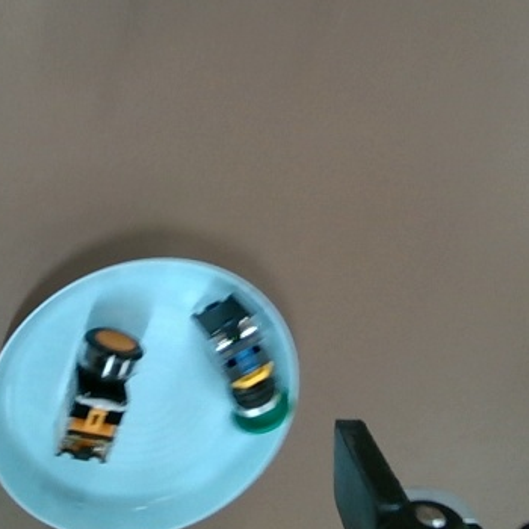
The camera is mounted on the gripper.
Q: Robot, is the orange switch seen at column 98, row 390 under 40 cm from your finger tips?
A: Yes.
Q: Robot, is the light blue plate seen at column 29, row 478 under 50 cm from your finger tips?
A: Yes.
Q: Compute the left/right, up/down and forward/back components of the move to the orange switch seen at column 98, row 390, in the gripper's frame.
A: Left by 4.4 cm, down by 4.5 cm, forward by 14.3 cm.
